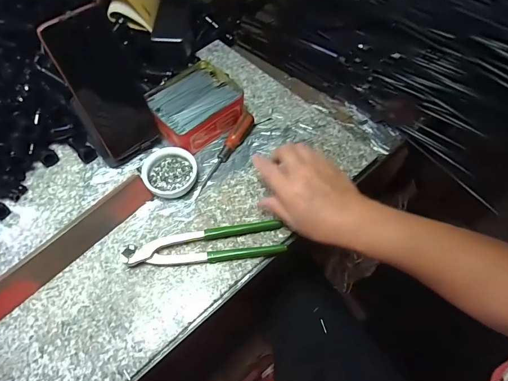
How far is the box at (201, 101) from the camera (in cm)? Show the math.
Edges: (162, 137), (241, 87)
Real size ≈ 13.7 cm
Size in pixels = √((241 − 162)² + (137 − 87)²) = 93 px
Focal length ≈ 320 px
Distance from the camera = focal length × real size / size in pixels = 320 × 13.7 / 93 = 47.1 cm
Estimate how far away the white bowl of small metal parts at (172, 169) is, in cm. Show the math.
Edges: (140, 173), (198, 173)
Real size ≈ 7.9 cm
Size in pixels = 198 − 140 = 58 px
Distance from the camera = focal length × real size / size in pixels = 320 × 7.9 / 58 = 43.6 cm
